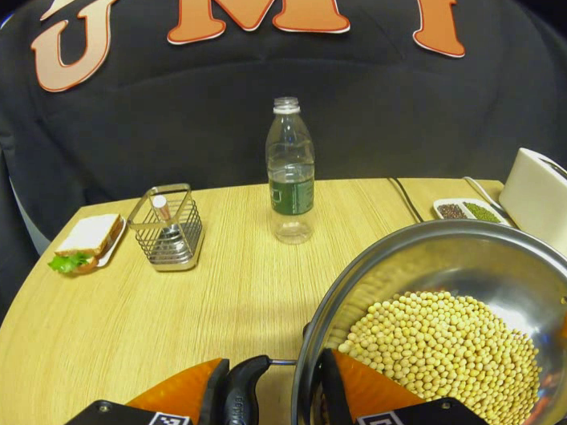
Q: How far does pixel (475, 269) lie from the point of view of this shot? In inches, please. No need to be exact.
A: In this image, the depth of pixel (475, 269) is roughly 7in.
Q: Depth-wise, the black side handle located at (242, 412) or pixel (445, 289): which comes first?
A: Of the black side handle located at (242, 412) and pixel (445, 289), the shallower in depth is the black side handle located at (242, 412).
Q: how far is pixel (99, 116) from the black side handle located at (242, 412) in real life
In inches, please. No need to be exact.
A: The Euclidean distance from the black side handle located at (242, 412) to pixel (99, 116) measures 28in.
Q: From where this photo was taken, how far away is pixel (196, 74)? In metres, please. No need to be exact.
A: In camera coordinates, pixel (196, 74) has a depth of 0.45m.
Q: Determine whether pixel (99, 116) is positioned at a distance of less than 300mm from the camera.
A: no
